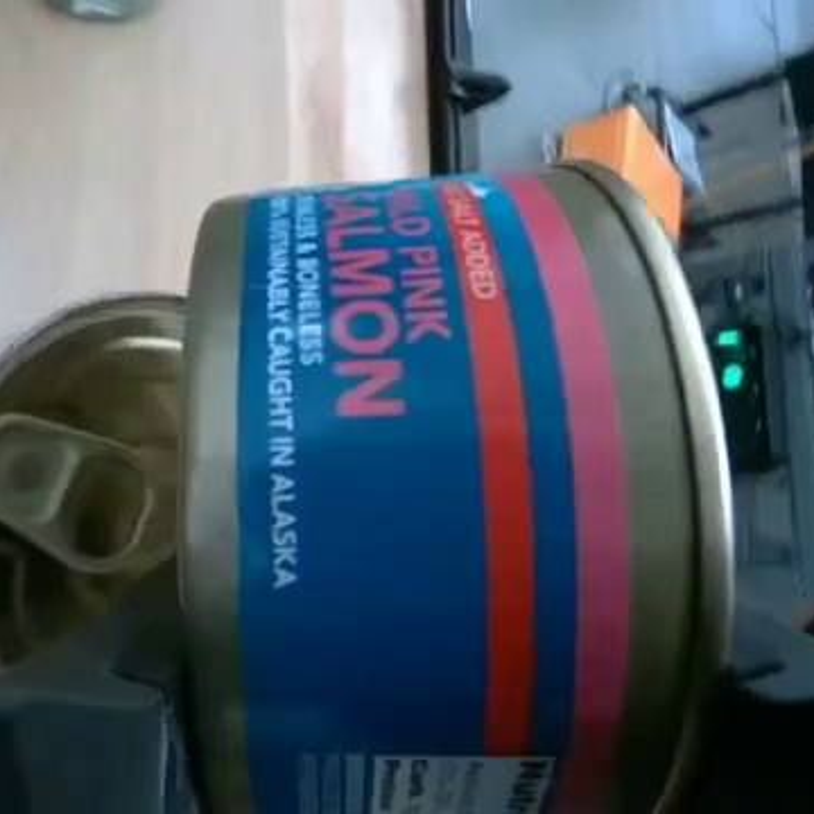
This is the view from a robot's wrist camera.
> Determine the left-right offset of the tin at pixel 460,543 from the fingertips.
0.1 cm to the right.
